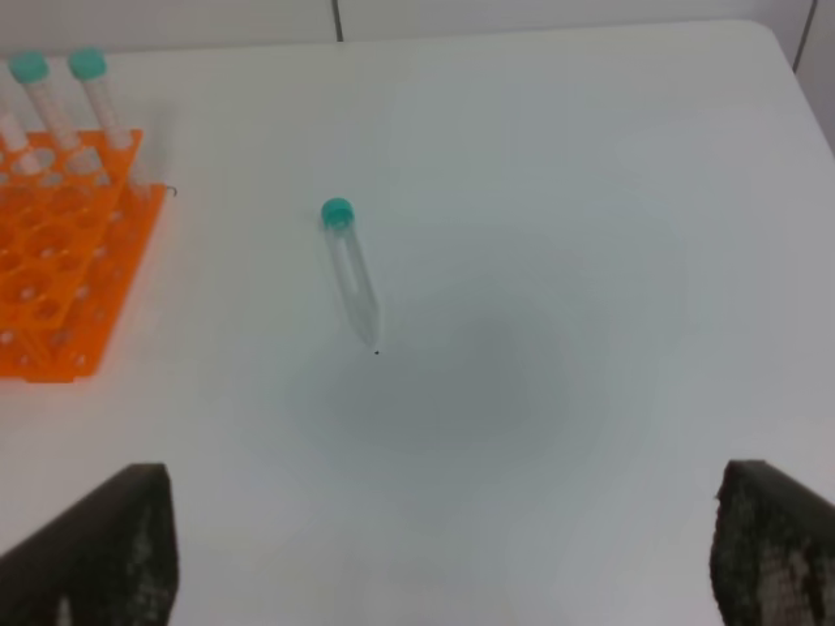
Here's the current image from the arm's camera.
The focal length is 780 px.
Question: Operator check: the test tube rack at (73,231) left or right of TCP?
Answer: left

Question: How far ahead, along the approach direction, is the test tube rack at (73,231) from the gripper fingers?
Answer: approx. 36.1 centimeters

